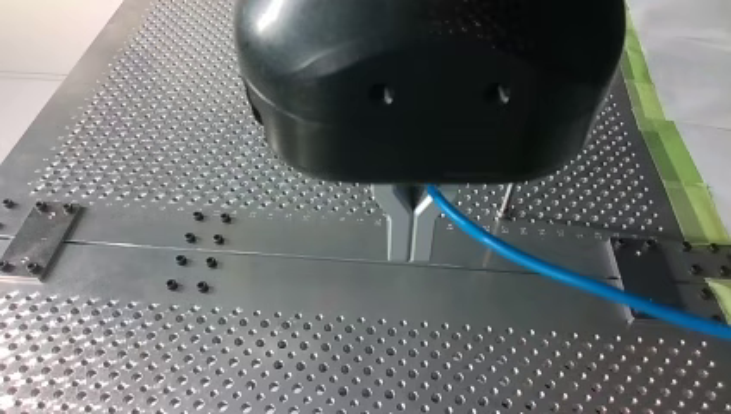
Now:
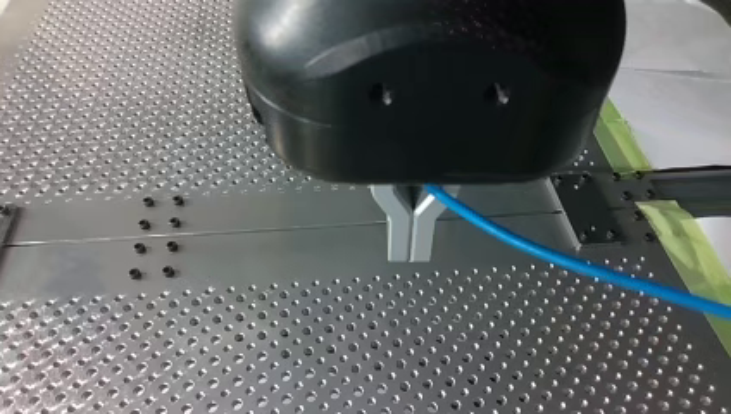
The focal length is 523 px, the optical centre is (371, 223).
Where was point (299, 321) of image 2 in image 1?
[316, 356]
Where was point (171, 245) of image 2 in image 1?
[210, 261]
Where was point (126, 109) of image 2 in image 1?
[195, 124]
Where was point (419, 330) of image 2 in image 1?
[439, 386]
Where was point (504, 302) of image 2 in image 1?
[536, 370]
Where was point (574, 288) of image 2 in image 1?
[619, 366]
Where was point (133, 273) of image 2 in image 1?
[170, 283]
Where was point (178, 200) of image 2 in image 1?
[225, 218]
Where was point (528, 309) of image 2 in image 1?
[562, 382]
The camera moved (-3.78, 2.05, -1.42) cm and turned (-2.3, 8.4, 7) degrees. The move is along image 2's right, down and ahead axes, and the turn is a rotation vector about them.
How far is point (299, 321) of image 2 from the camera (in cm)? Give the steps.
In image 1: (316, 356)
Lens distortion: small
With the camera's turn undone = (316, 356) rotated by (2.3, -8.4, -7) degrees = (254, 347)
Parallax in x = 254 - 299 = -45 px
Pixels from centre = 254 - 371 = -117 px
Depth = (focal length * move right - pixels from centre * move ahead) / parallax = (523 * (-3.78) - (-117) * (-1.42)) / (-45) = (-1976.94 - 166.14) / (-45) = -2143.08 / (-45) = 47.6 cm
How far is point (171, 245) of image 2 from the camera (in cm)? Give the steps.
In image 1: (210, 261)
Lens distortion: small
With the camera's turn undone = (210, 261) rotated by (2.3, -8.4, -7) degrees = (127, 267)
Parallax in x = 127 - 171 = -44 px
Pixels from centre = 127 - 371 = -244 px
Depth = (focal length * move right - pixels from centre * move ahead) / parallax = (523 * (-3.78) - (-244) * (-1.42)) / (-44) = (-1976.94 - 346.48) / (-44) = -2323.42 / (-44) = 52.8 cm
